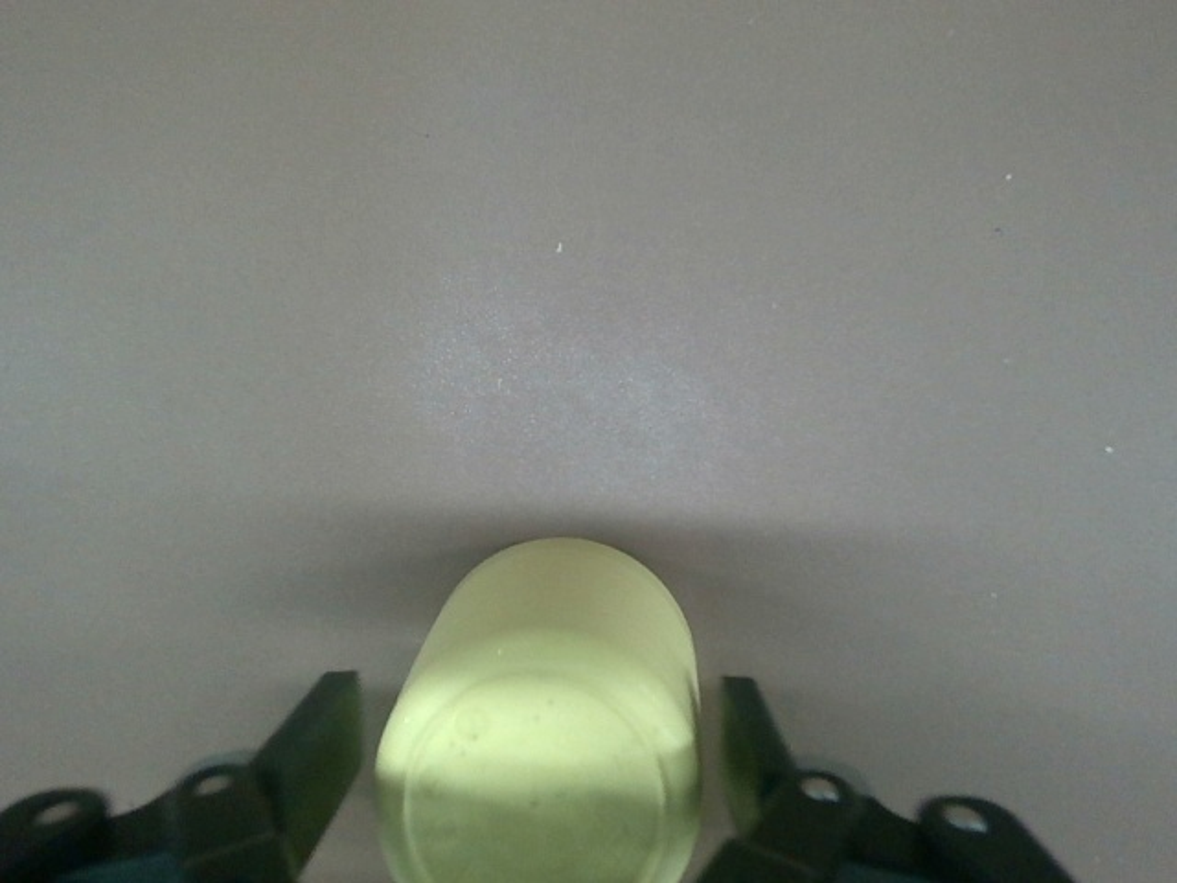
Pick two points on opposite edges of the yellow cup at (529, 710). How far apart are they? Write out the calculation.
Physical size ≈ 5.3 cm
Endpoints: (394, 710), (697, 710)
Size in pixels = 697 − 394 = 303 px
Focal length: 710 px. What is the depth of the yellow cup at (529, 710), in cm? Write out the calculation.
Depth = focal length × physical size ÷ size in pixels = 710 × 5.3 ÷ 303 = 12.4 cm
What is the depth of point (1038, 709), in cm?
19.6
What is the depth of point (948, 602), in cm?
19.8
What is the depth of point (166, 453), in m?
0.21
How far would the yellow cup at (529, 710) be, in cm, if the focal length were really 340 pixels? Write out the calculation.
Depth = focal length × physical size ÷ size in pixels = 340 × 5.3 ÷ 303 = 5.9 cm
